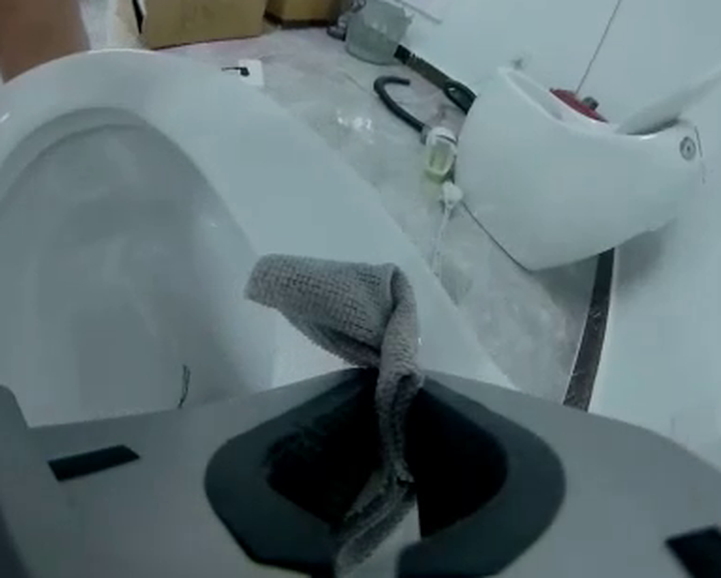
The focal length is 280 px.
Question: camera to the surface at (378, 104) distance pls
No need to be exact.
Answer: That's 108 cm.

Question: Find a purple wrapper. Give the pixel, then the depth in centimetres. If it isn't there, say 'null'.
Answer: null

